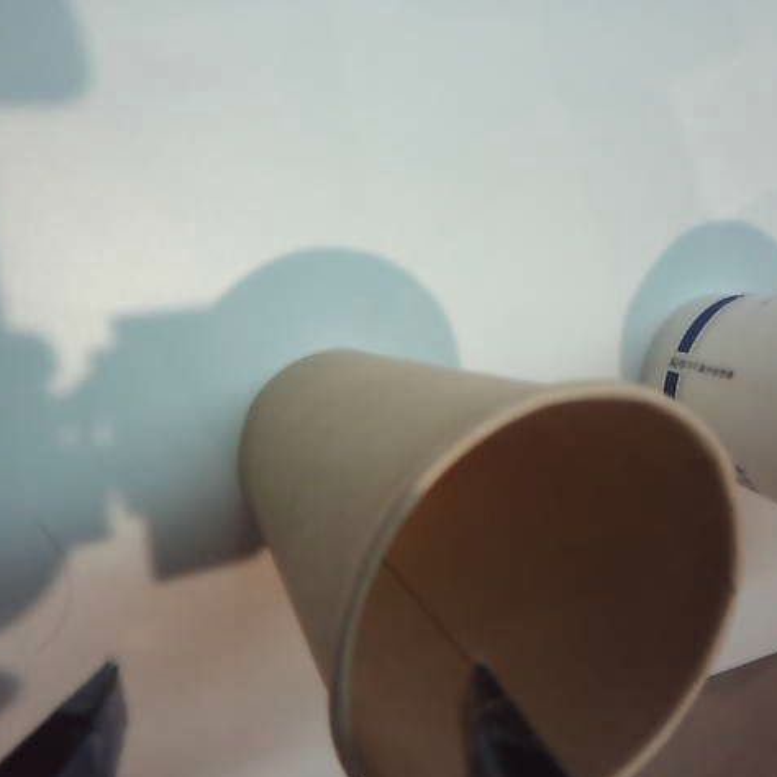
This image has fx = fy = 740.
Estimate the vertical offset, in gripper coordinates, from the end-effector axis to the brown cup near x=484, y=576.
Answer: down by 4.1 cm
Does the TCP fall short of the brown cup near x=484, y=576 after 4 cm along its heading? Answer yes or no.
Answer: yes
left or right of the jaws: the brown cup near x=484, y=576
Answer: right
